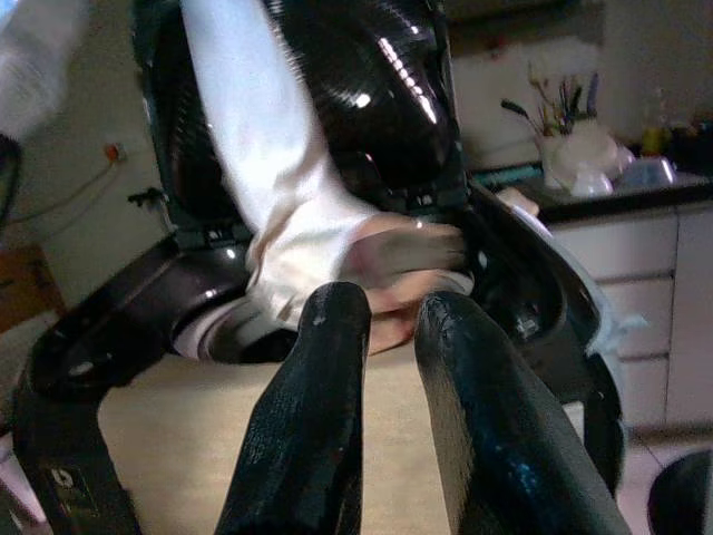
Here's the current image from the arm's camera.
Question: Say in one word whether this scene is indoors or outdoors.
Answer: Indoors

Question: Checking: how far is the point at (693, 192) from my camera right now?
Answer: about 90.3 cm

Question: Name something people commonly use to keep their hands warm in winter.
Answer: A pair of gloves

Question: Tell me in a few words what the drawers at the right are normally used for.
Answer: Storing household items

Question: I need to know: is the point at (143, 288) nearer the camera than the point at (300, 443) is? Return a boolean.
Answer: false

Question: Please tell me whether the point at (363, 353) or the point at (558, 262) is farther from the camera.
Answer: the point at (558, 262)

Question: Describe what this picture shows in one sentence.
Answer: A blurred hand in a white sleeve reaches into a glossy black object with a raised lid, with two dark gripper fingers in front and a cluttered counter behind.

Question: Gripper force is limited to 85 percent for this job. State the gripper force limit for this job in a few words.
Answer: 85 percent

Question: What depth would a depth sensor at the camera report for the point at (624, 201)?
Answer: about 93.5 cm

